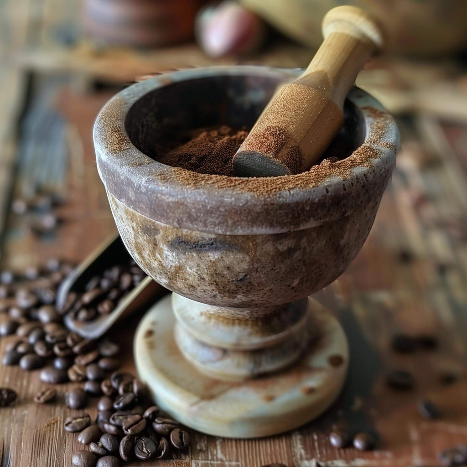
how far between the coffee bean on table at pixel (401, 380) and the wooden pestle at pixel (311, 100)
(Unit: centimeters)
About 14.4 centimeters apart.
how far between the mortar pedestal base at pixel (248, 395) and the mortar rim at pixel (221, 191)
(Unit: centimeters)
About 11.1 centimeters apart.
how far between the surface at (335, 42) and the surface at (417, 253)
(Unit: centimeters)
About 18.3 centimeters apart.
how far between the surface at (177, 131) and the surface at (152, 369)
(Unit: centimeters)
About 10.8 centimeters apart.
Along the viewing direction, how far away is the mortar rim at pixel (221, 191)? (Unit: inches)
The depth is 12.0 inches.
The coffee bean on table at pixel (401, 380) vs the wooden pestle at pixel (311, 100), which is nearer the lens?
The wooden pestle is in front.
